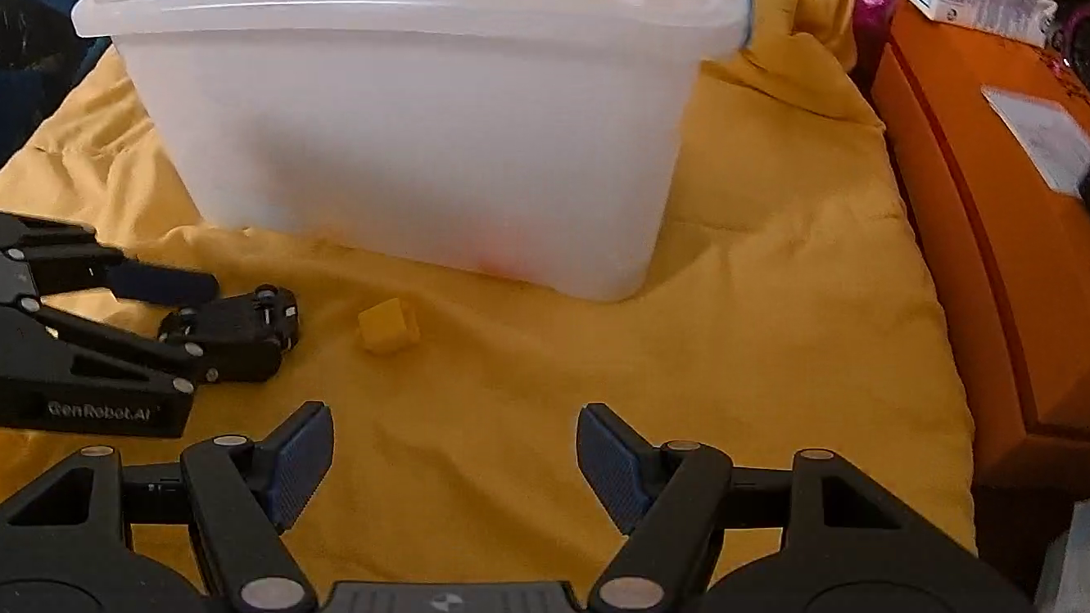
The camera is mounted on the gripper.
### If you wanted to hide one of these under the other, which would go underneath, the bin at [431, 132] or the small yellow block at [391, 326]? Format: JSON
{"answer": "the small yellow block"}

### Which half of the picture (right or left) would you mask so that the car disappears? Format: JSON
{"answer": "left"}

